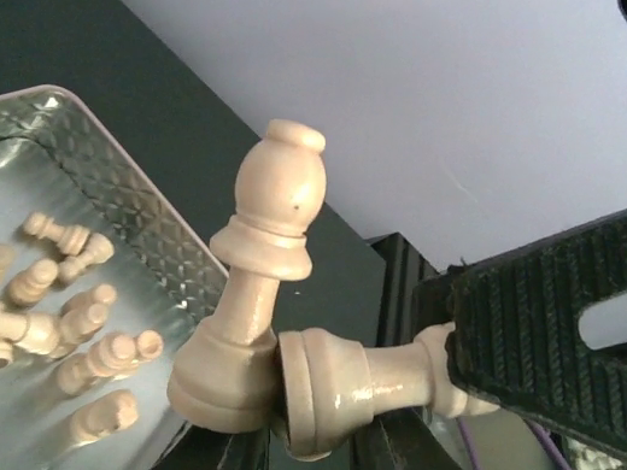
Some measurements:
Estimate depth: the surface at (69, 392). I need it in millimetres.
204

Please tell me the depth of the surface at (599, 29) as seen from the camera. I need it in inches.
13.7

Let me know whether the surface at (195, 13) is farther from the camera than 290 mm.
Yep

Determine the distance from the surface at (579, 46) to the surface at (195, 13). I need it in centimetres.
31.0

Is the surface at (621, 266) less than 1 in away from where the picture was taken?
Nope

